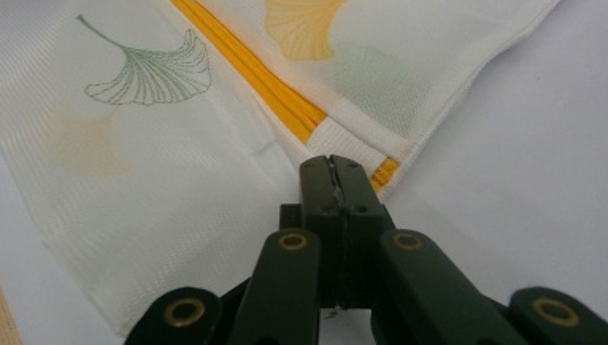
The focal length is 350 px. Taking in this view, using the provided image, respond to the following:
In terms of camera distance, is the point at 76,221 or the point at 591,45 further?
the point at 591,45

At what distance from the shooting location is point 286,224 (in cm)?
8.0

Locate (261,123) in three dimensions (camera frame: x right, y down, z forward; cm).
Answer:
(-1.3, -1.5, 10.5)

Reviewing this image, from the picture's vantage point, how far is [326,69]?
0.113 metres

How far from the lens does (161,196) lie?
10.1 cm

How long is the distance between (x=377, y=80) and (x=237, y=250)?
6.5cm

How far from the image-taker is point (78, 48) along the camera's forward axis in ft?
0.470

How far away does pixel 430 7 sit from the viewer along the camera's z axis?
0.131m

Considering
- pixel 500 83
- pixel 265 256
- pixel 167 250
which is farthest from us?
pixel 500 83

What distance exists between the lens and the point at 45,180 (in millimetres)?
109

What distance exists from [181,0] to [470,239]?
0.145 meters

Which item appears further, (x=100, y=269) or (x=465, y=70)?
(x=465, y=70)

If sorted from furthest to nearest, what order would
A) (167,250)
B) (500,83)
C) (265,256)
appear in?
1. (500,83)
2. (167,250)
3. (265,256)

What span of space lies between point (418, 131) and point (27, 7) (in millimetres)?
193

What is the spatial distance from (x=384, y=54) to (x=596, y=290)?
0.306 feet

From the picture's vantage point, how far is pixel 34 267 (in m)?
0.096

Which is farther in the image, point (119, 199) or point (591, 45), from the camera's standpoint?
point (591, 45)

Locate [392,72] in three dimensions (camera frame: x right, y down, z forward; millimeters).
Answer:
(29, -33, 112)

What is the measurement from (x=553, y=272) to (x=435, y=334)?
71 mm

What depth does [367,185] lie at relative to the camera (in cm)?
8.0

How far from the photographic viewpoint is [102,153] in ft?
0.368

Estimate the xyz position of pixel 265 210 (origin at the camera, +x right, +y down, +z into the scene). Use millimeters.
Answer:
(-10, 10, 94)
